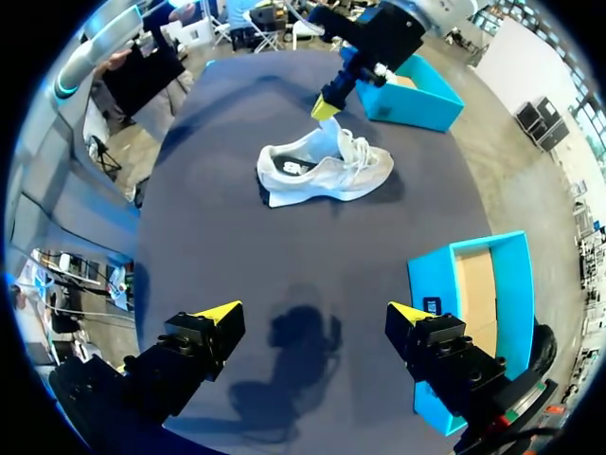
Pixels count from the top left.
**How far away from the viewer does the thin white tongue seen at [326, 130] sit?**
31.7 cm

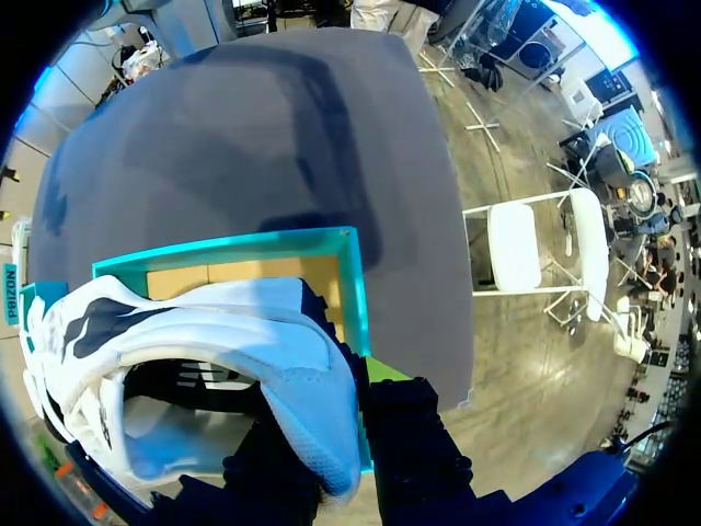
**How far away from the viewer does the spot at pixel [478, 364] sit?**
122.6 cm

